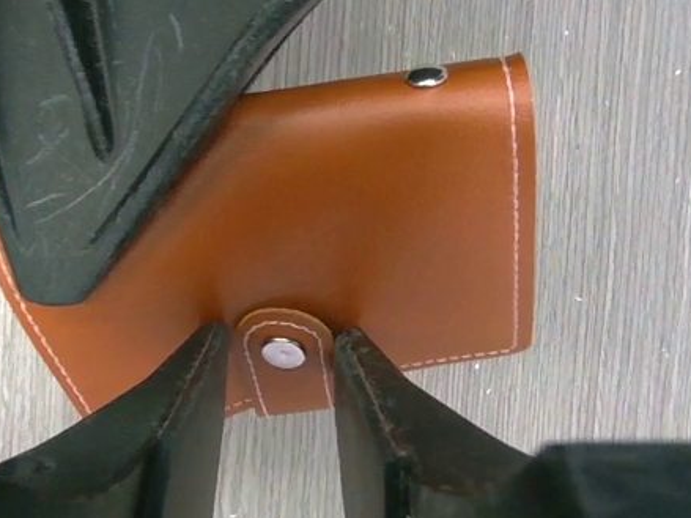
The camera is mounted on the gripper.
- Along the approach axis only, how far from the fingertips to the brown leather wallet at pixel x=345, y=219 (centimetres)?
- 0.6 cm.
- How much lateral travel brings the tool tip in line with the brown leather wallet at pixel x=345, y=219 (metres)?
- Right by 0.014 m.
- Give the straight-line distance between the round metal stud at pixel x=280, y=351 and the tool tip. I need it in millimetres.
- 5 mm.
